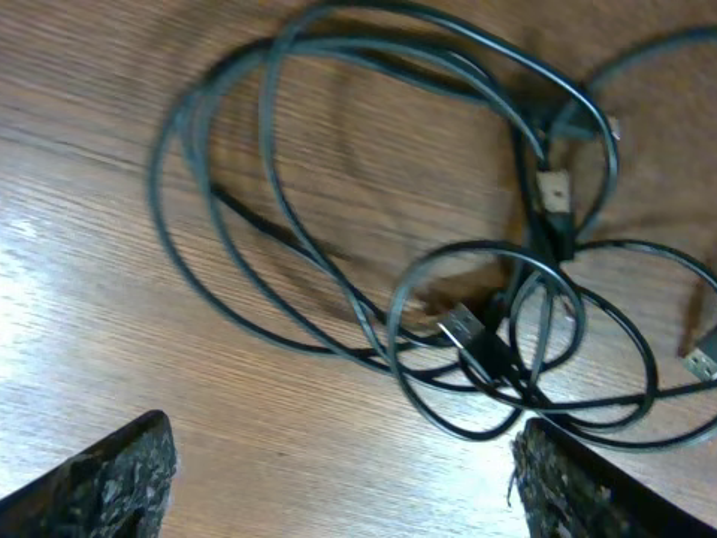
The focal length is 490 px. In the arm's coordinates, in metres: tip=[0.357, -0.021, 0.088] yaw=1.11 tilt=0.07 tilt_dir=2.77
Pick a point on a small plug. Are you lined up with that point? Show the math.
Small plug: pixel (714, 357)
Spot straight below the gripper: (354, 260)
Gap right in the picture ≈ 0.150 m
Gap up in the picture ≈ -0.041 m
Picture right, in the arm's axes = (cos(yaw), sin(yaw)) = (cos(1.11), sin(1.11)) = (0.445, 0.896)
Picture up, in the arm's axes = (-sin(yaw), cos(yaw)) = (-0.896, 0.445)
Move = gap right · picture right + gap up · picture up = 0.150 · (0.445, 0.896) + (-0.041) · (-0.896, 0.445) = (0.103, 0.116) m
Goal = tip + move = (0.357, -0.021) + (0.103, 0.116) = (0.460, 0.095) m
Distance to move = √(0.103² + 0.116²) = 0.155 m
Lined up (within 0.02 m)? 0.155 ≥ 0.02, so no
